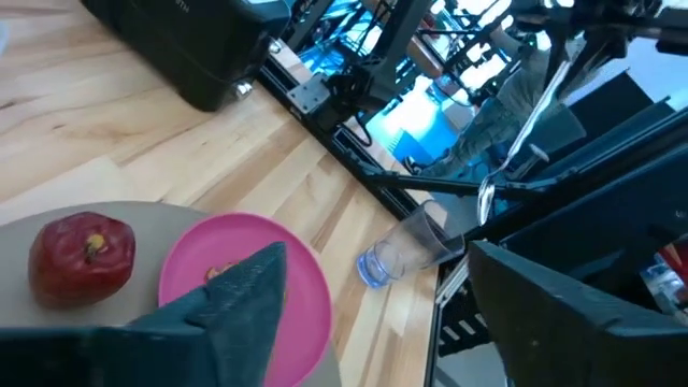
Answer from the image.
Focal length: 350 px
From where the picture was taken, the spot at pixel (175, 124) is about 17.8 inches away.
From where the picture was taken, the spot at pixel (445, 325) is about 31.9 inches away.
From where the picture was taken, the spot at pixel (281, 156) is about 22.3 inches away.
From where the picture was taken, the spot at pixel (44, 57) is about 14.9 inches away.
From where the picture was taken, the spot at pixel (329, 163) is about 25.6 inches away.
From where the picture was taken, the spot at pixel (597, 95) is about 151.8 inches away.
